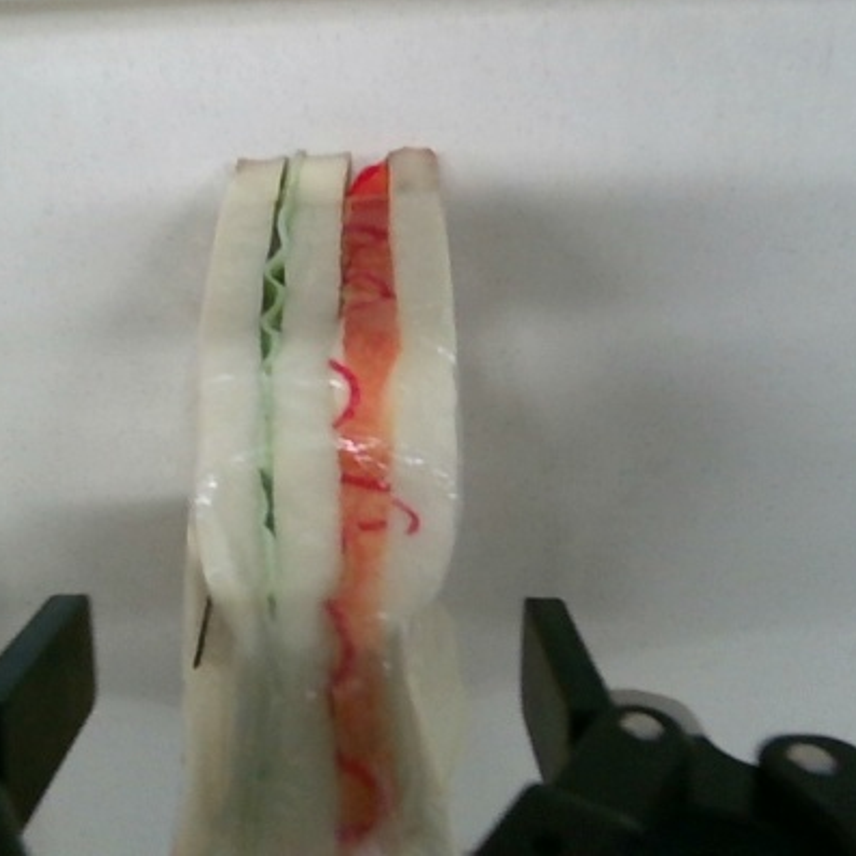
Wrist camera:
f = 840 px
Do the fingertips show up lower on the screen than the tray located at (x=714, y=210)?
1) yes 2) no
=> 1) yes
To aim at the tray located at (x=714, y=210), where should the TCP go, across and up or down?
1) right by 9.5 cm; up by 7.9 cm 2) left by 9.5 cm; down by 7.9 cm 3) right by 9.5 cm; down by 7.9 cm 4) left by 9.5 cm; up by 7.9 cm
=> 1) right by 9.5 cm; up by 7.9 cm
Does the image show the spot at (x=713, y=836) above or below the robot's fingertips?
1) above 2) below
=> 2) below
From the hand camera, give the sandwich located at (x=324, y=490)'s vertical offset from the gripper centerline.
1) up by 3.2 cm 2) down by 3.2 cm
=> 1) up by 3.2 cm
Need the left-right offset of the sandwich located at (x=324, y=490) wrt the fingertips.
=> Right by 0.4 cm.
